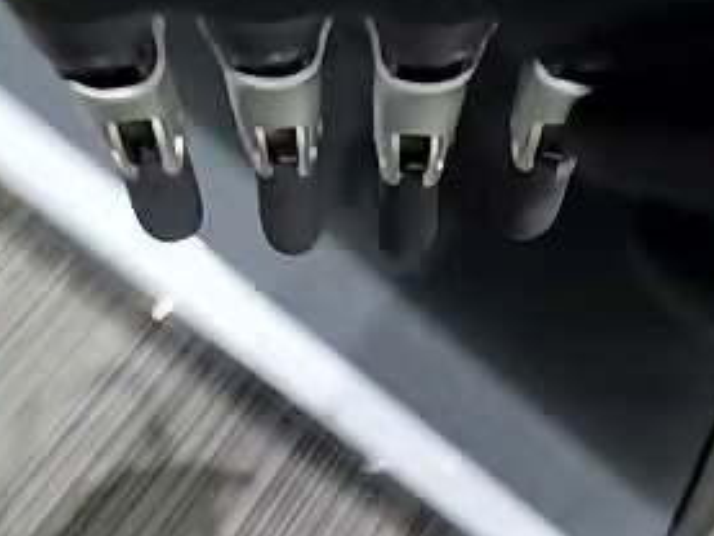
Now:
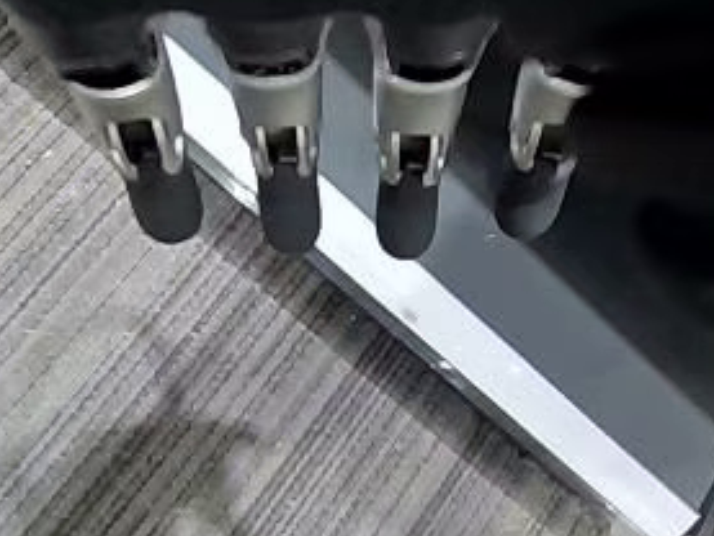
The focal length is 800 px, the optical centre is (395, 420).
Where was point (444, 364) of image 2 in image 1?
[375, 454]
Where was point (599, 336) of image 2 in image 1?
[532, 417]
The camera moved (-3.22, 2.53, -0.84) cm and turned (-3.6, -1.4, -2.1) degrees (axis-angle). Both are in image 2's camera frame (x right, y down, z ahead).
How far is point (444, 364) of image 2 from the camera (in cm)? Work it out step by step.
In image 1: (375, 454)
Lens distortion: small
With the camera's turn undone = (375, 454) rotated by (3.6, 1.4, 2.1) degrees = (394, 403)
Shift in x = 394 - 444 = -50 px
Pixels from centre = 394 - 395 = -1 px
Depth = (focal length * move right - pixels from centre * move ahead) / shift = (800 * (-3.22) - (-1) * (-0.84)) / (-50) = (-2576 - 0.84) / (-50) = -2576.84 / (-50) = 51.5 cm
